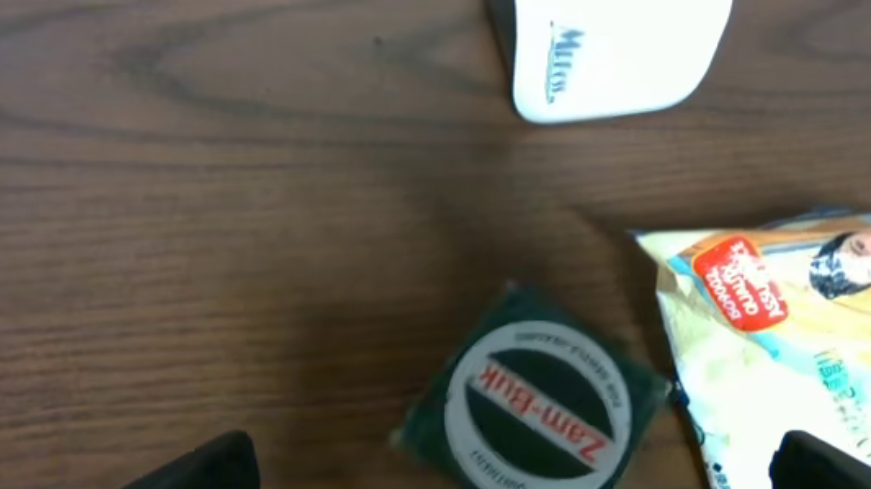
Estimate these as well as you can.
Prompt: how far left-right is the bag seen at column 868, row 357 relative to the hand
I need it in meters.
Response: About 0.103 m right, I think.

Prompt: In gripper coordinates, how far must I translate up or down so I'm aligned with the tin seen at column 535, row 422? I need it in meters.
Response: For the arm to point straight at the tin seen at column 535, row 422, its up/down shift in the gripper's own frame is 0.036 m down.

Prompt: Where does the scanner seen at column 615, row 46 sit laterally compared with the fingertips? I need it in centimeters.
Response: 4.0 cm right to line up with the scanner seen at column 615, row 46.

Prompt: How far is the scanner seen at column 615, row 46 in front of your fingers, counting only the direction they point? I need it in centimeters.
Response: It's 15.1 cm.

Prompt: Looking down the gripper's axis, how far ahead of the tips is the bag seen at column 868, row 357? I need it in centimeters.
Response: Close to 5.5 cm.

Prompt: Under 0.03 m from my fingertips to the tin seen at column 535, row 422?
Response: no

